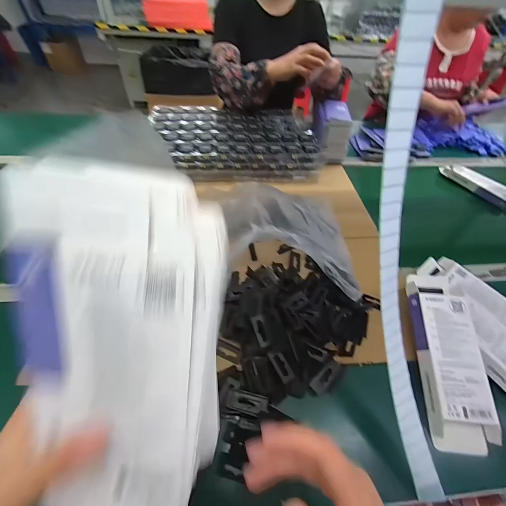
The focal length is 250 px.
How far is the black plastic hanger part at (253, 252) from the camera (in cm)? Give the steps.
Endpoints: (250, 243), (255, 261)
Actual size ≈ 3.8 cm
Apparent size = √((255 − 250)² + (261 − 243)²) = 19 px
Distance = focal length × actual size / apparent size = 250 × 3.8 / 19 = 50.0 cm
